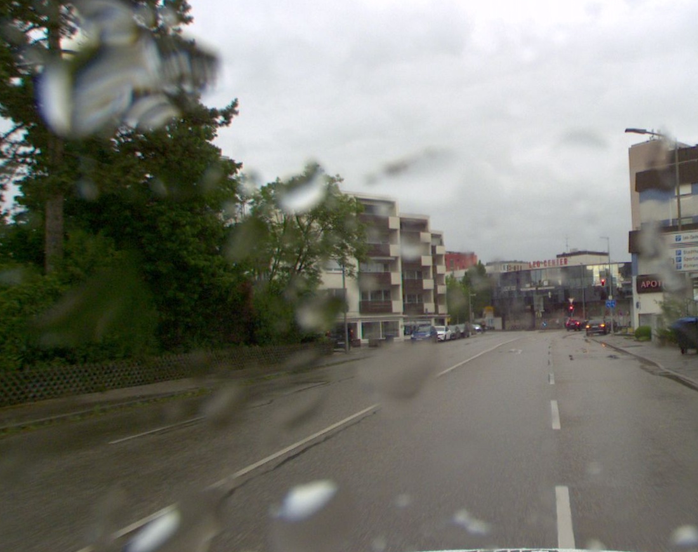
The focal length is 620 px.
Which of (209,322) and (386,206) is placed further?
(386,206)

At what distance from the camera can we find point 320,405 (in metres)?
12.6

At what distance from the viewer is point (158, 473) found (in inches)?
288

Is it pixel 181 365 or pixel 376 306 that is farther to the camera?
pixel 376 306

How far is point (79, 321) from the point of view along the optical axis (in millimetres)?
17953

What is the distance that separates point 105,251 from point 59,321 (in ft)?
7.34

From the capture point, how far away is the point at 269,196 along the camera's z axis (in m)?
32.3

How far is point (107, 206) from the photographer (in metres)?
22.5

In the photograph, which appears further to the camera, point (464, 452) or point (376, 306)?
point (376, 306)

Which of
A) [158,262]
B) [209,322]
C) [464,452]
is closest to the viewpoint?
[464,452]

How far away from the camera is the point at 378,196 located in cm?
6243

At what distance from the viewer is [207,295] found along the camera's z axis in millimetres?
23235

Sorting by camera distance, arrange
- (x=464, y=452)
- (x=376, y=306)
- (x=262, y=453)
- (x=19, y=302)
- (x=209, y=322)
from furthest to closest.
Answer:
(x=376, y=306), (x=209, y=322), (x=19, y=302), (x=262, y=453), (x=464, y=452)

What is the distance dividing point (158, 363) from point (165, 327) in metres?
5.00

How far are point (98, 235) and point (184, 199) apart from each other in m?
2.65

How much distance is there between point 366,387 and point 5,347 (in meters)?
8.03

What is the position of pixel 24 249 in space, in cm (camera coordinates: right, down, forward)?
(-934, -68, 2170)

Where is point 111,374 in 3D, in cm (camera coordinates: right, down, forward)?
(-620, 273, 1892)

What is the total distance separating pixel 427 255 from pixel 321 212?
1870 inches

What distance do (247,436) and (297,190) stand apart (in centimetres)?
2107

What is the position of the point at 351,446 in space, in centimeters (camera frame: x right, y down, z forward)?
(8, 208, 772)

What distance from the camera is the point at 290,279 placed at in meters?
31.4

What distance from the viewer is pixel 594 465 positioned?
5926 mm
